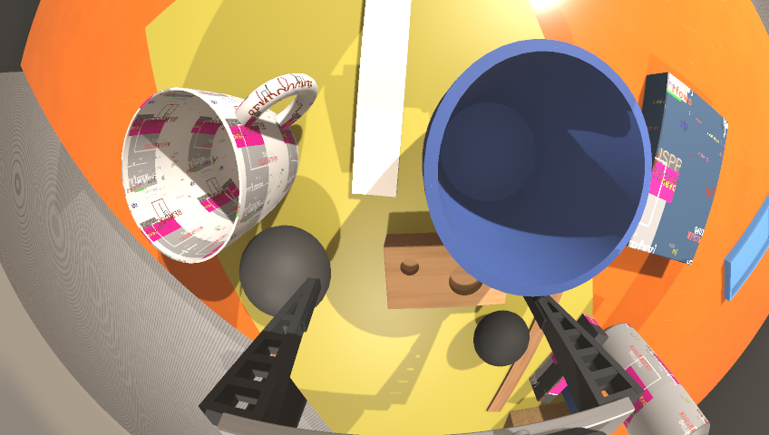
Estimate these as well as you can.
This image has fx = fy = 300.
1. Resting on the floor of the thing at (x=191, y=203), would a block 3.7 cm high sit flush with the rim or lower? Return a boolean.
True
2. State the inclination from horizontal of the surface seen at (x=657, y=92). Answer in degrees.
90 deg.
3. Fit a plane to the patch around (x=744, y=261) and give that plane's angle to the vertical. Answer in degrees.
90 deg.
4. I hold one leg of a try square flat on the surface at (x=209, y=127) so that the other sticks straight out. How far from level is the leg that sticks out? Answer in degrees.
9 deg.
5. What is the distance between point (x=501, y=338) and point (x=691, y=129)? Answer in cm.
20.2 cm.
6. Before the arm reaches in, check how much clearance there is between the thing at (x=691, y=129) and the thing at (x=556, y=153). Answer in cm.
7.2 cm.
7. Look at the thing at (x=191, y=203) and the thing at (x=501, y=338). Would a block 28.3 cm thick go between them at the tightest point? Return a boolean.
False
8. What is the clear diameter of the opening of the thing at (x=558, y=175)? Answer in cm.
7.7 cm.
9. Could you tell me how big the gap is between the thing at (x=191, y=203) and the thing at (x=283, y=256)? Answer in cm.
0.6 cm.
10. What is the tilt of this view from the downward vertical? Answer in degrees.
18 deg.
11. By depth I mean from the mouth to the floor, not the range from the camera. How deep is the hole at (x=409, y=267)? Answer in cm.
0.5 cm.
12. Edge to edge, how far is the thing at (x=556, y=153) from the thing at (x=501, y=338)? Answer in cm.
6.5 cm.
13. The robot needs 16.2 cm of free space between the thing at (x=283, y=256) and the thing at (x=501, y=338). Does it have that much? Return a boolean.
False
